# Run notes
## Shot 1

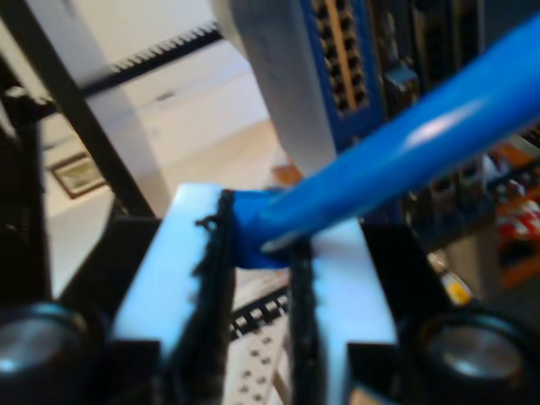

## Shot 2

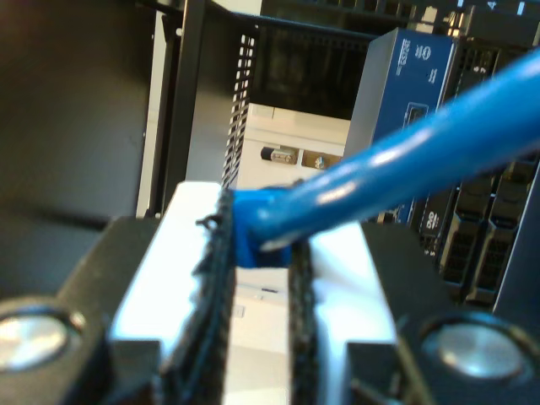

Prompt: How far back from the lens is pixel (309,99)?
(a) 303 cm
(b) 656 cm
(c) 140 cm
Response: (a) 303 cm

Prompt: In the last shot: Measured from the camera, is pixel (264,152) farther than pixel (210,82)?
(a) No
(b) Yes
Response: (b) Yes

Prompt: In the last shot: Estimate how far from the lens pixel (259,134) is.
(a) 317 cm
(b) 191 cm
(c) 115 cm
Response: (a) 317 cm

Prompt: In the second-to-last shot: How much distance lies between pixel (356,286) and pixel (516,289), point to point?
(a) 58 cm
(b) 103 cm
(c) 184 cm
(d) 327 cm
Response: (c) 184 cm

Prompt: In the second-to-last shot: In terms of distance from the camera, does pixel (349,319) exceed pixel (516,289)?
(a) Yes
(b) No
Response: (b) No

